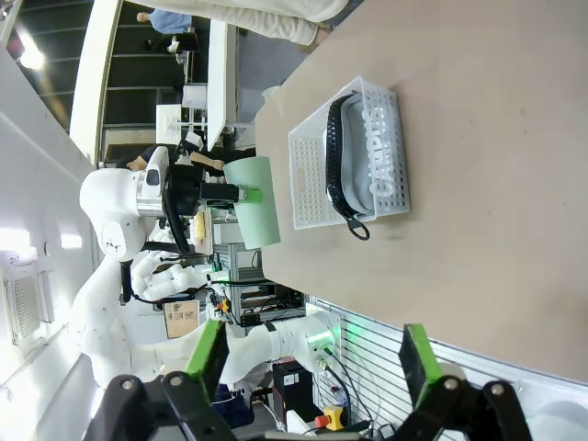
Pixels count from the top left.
Which object, the spot at x=460, y=350 or the spot at x=65, y=45, has more distance to the camera? Reply in plain English.
The spot at x=65, y=45 is further away.

Depth-wise, the spot at x=325, y=319 or the spot at x=187, y=39: which comes first? Reply in plain English.
The closer one is the spot at x=325, y=319.

Measure the spot at x=537, y=323 to the spot at x=325, y=319, straight line. [feet] Reply in plain English.
2.1ft or so.

The spot at x=537, y=323 or the spot at x=77, y=15, which one's closer? Reply in plain English.
It looks like the spot at x=537, y=323 is nearer.

Give the depth of the spot at x=88, y=52 relative to the camera. [feet] Reply in plain English.
The spot at x=88, y=52 sits about 11.6ft away.

